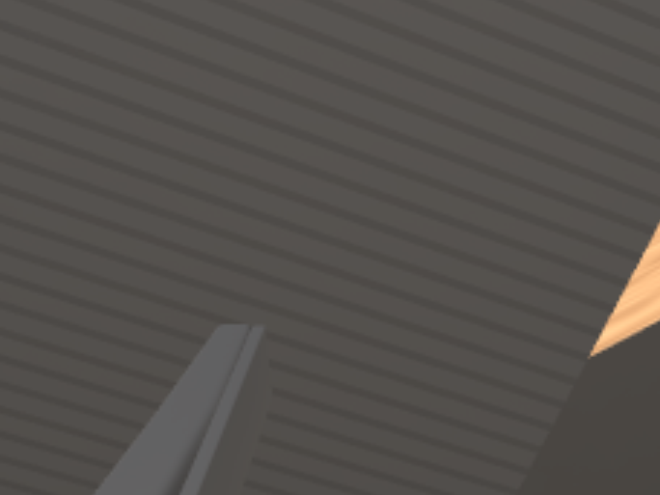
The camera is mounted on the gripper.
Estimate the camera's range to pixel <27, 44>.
about 27.2 cm
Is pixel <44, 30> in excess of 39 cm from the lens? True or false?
false
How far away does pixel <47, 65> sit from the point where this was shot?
about 27.4 cm
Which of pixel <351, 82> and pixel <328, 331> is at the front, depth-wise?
pixel <351, 82>
